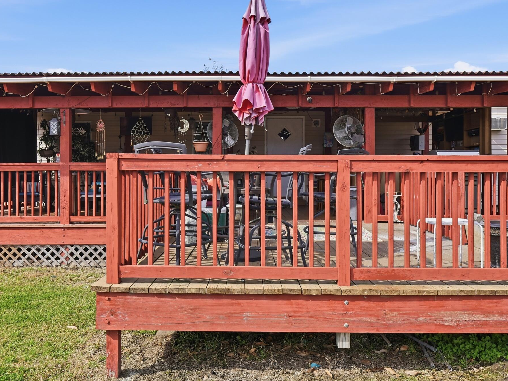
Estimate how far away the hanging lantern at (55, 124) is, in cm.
666.0
